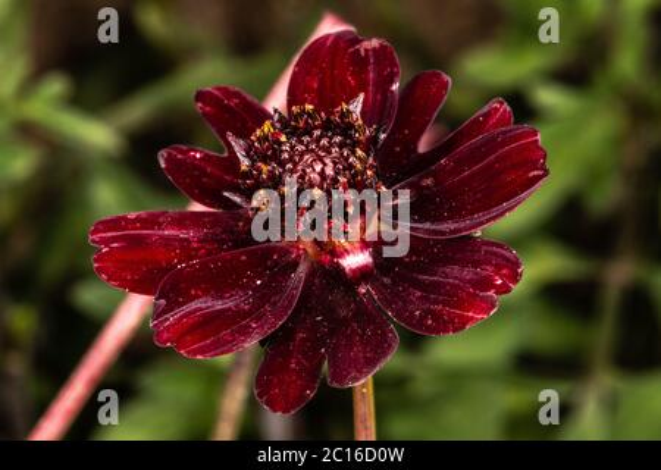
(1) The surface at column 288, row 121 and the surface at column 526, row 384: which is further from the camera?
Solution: Comparing the surface at column 288, row 121 with the surface at column 526, row 384, the object at greater depth is the surface at column 526, row 384.
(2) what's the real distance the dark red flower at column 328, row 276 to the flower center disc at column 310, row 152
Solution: The dark red flower at column 328, row 276 and the flower center disc at column 310, row 152 are 1.1 centimetres apart.
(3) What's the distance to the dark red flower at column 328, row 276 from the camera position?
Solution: Along the camera's viewing axis, the dark red flower at column 328, row 276 is 17.4 centimetres out.
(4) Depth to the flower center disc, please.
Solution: The flower center disc is at a depth of 17.5 centimetres.
